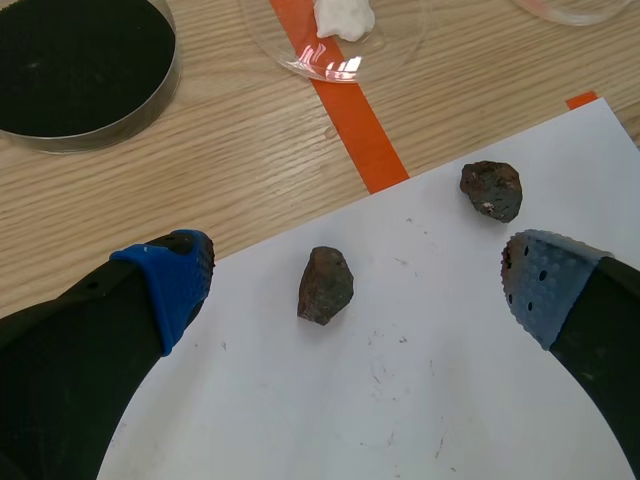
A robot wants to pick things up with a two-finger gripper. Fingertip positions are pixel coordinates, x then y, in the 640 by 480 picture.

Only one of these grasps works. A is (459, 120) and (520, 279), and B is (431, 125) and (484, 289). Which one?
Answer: A

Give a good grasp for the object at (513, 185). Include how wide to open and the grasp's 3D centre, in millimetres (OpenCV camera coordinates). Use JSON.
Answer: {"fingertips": [[446, 143], [528, 249]], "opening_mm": 57, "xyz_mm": [70, -22, 169]}

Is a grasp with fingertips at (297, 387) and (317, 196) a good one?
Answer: Yes

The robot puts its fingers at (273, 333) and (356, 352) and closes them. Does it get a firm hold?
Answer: No

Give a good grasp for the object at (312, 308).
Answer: [[270, 283], [376, 292]]

